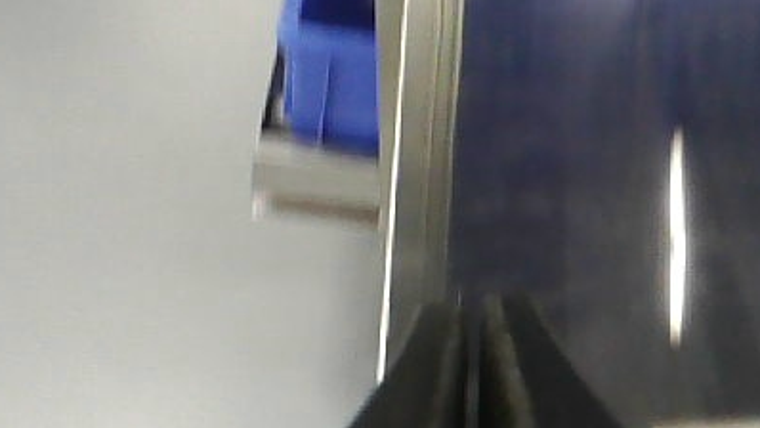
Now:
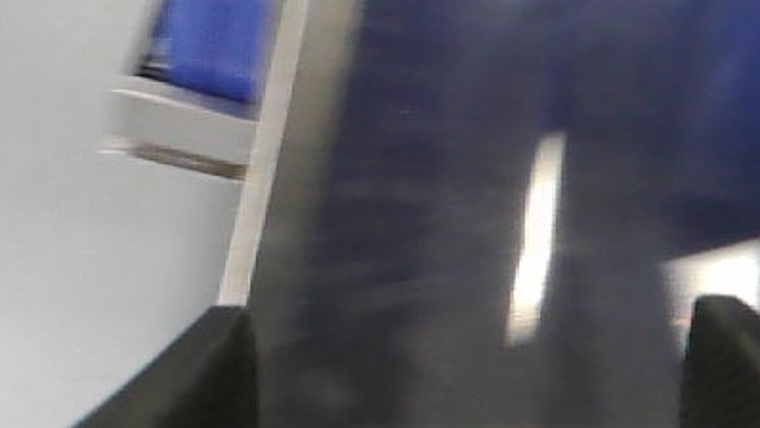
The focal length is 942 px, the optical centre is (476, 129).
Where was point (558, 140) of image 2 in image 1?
[680, 139]
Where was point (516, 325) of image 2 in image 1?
[668, 321]
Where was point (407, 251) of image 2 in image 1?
[549, 261]
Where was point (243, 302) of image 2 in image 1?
[400, 324]
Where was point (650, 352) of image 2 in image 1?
out of view
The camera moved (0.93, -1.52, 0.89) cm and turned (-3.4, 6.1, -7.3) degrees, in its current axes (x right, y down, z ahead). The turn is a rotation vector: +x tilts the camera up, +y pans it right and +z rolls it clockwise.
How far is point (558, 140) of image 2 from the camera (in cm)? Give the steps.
Match in image 1: (680, 139)
Lens distortion: small
Without the rotation = (680, 139) rotated by (3.4, -6.1, 7.3) degrees = (578, 103)
Shift in y = 103 − 140 = -37 px
Pixels from centre = 103 − 129 = -26 px
Depth = (focal length × move down − pixels from centre × move ahead) / shift = (942 × (-1.52) − (-26) × 0.89) / (-37) = (-1431.84 − (-23.14)) / (-37) = -1408.7 / (-37) = 38.1 cm
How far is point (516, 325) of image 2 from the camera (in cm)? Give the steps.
Match in image 1: (668, 321)
Lens distortion: small
Without the rotation = (668, 321) rotated by (3.4, -6.1, 7.3) degrees = (542, 277)
Shift in y = 277 − 325 = -48 px
Pixels from centre = 277 − 129 = 148 px
Depth = (focal length × move down − pixels from centre × move ahead) / shift = (942 × (-1.52) − 148 × 0.89) / (-48) = (-1431.84 − 131.72) / (-48) = -1563.56 / (-48) = 32.6 cm
